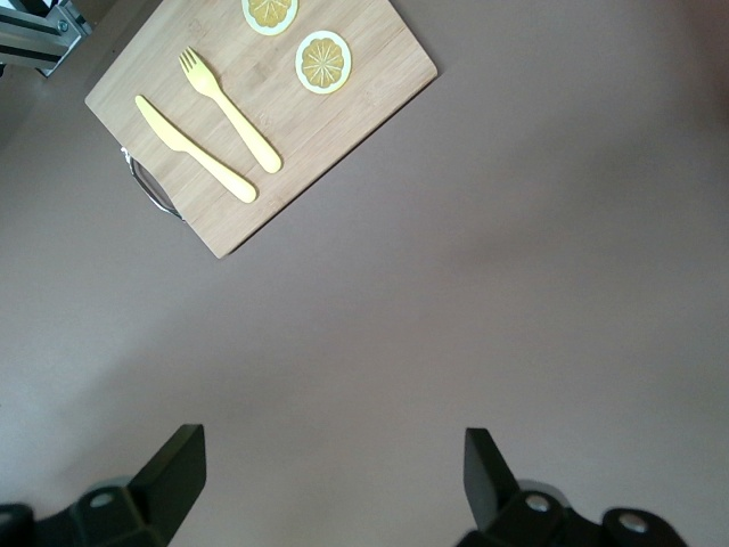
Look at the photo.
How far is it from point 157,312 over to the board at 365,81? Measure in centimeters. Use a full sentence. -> The direct distance between point 157,312 and the board at 365,81 works out to 40.3cm.
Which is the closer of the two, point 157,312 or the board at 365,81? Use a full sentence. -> Comparing point 157,312 with the board at 365,81, the nearer to the camera is the board at 365,81.
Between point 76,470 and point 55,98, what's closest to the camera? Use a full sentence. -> Of the two, point 76,470 and point 55,98, the one nearest the camera is point 55,98.
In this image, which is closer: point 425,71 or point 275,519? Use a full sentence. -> For point 425,71 versus point 275,519, closer to the camera is point 425,71.
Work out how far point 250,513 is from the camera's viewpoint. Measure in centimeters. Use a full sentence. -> The camera depth at point 250,513 is 68.4cm.
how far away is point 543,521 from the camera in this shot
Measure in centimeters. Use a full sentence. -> The distance from the camera to point 543,521 is 9.7cm.
